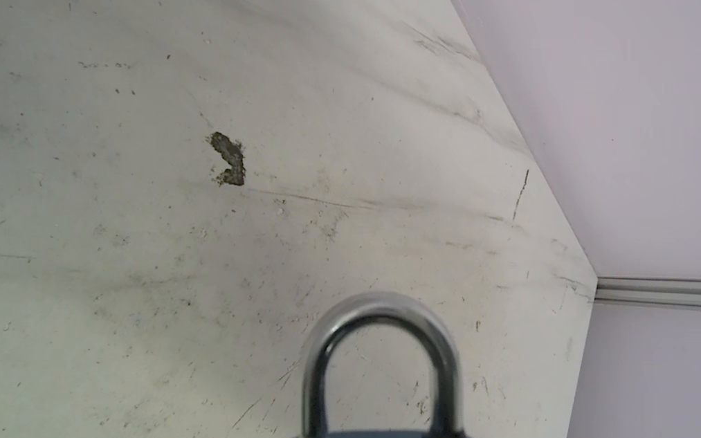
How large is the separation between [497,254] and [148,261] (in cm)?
36.2

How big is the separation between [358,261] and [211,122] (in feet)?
0.463

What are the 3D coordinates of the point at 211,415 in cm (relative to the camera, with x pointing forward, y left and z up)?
(27.0, 7.8, -10.4)

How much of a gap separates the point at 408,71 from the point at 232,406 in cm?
28.1

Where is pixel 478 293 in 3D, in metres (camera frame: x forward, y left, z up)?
(0.470, -0.132, -0.071)

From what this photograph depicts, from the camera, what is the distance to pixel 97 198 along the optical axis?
0.236 meters

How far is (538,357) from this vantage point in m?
0.558

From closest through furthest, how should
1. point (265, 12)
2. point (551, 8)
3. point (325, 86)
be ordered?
point (265, 12)
point (325, 86)
point (551, 8)

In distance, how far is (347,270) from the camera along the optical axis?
1.133 feet

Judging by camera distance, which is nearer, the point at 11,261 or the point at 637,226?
the point at 11,261

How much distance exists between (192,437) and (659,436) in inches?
24.63

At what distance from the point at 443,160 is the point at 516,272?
17.7 centimetres

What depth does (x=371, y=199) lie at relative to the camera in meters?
0.367

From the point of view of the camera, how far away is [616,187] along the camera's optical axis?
1.894ft

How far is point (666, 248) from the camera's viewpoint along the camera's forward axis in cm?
62.5

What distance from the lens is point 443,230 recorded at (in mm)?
431

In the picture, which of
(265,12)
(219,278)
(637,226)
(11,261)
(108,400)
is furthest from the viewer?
(637,226)

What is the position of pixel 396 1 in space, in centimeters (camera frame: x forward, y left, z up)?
(39.7, -4.0, 17.2)

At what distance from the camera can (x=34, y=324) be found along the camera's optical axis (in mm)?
217

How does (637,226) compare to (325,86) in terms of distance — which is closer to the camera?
(325,86)

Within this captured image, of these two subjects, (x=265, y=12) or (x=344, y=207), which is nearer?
(x=265, y=12)

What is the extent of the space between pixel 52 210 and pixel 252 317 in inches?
4.65

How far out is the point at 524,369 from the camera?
1.747ft
